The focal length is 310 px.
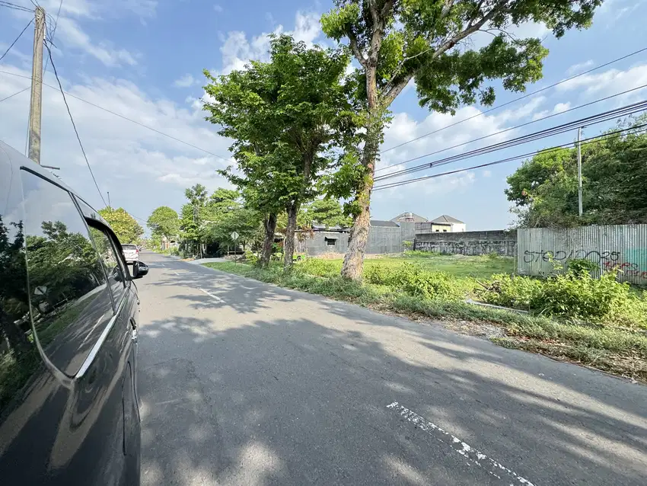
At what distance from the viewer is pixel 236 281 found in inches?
478

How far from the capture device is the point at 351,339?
4754 millimetres

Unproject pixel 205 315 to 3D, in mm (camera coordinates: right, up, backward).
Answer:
(-2381, -1472, -6211)

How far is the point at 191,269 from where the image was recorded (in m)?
18.5

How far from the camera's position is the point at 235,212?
22.8 m

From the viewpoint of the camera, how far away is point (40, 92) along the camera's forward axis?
815 centimetres

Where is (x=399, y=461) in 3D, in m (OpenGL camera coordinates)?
(0.53, -1.52, -2.13)

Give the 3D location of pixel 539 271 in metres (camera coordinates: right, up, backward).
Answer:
(8.85, -1.17, -12.59)

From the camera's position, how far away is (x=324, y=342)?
4.59 meters

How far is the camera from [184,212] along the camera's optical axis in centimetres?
3659

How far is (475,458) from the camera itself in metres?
2.15

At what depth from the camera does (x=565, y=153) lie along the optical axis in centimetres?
2944

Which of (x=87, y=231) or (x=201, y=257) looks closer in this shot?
(x=87, y=231)

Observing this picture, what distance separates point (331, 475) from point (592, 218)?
14238 millimetres

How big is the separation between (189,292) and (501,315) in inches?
320

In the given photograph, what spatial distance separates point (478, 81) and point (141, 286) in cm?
1422

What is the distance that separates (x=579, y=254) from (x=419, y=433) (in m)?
12.8

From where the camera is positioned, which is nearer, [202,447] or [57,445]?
[57,445]

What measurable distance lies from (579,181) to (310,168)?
48.5 feet

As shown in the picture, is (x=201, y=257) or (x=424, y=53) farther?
(x=201, y=257)

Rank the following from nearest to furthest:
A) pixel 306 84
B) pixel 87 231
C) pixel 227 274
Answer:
pixel 87 231 < pixel 306 84 < pixel 227 274

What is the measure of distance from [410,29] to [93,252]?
1142cm

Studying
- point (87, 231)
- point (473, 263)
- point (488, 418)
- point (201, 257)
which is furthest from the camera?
point (201, 257)
